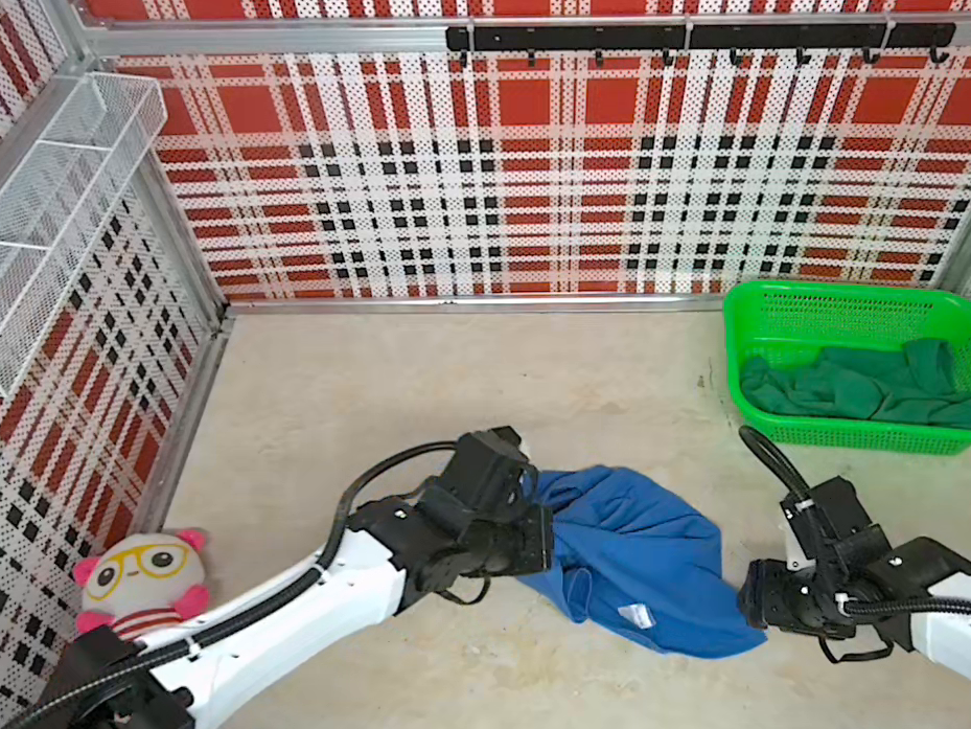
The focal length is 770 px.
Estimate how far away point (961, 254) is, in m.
1.168
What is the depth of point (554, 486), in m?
0.990
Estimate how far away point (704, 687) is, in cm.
85.6
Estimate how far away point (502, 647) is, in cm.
88.5
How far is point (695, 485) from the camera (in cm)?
103.2
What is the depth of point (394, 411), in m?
1.121
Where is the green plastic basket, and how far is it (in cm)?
(870, 369), 114.7 cm
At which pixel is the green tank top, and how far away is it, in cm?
(914, 384), 110.9 cm
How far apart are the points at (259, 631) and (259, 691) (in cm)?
4.2
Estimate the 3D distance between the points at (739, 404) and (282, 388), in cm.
66.0
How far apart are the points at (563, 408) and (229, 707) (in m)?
0.704
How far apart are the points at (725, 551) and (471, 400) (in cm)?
41.2
